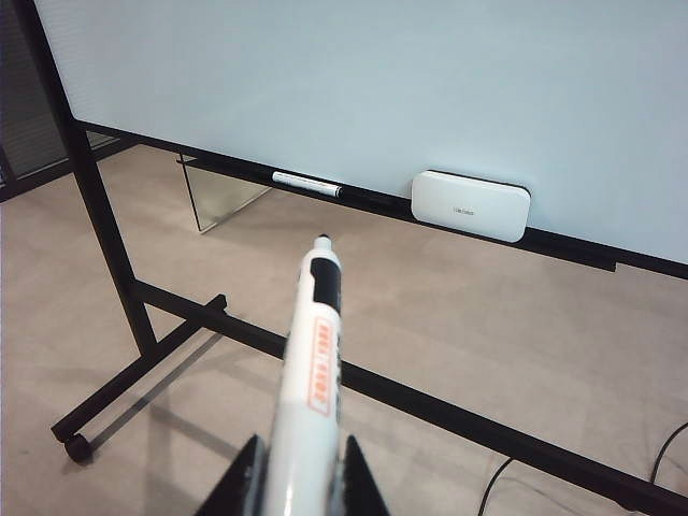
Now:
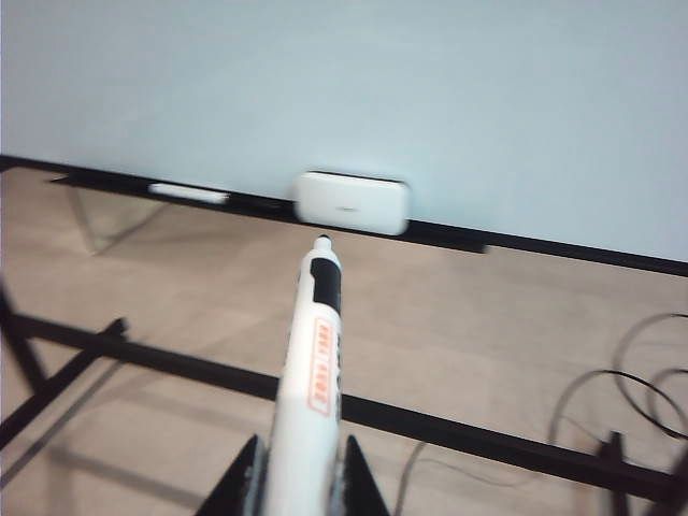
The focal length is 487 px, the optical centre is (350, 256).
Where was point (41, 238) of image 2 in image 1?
[157, 213]
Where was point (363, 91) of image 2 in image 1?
[497, 91]
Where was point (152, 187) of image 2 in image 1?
[272, 175]
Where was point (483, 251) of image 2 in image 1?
[614, 268]
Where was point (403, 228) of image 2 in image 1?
[521, 235]
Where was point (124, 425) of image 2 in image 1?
[217, 395]
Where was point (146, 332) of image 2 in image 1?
[243, 310]
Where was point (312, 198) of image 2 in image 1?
[428, 197]
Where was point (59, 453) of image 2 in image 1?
[160, 412]
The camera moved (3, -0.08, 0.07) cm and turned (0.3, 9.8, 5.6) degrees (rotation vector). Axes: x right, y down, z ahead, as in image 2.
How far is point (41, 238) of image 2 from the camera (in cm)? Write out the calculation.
In image 1: (157, 213)
Lens distortion: small
With the camera's turn undone = (157, 213) rotated by (-0.3, -9.8, -5.6) degrees = (49, 237)
Disparity in x = 49 - 41 = 8 px, too small to triangulate
Estimated depth ~ 192.3 cm
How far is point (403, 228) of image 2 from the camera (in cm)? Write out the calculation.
In image 1: (521, 235)
Lens distortion: small
With the camera's turn undone = (521, 235) rotated by (-0.3, -9.8, -5.6) degrees = (429, 226)
Disparity in x = 429 - 403 = 26 px
Pixels from centre = 429 - 350 = 79 px
Depth = (focal length * move right - pixels from centre * move ahead) / disparity = (487 * 3 - 79 * 0.07) / 26 = (1461 - 5.53) / 26 = 1455.47 / 26 = 56.0 cm
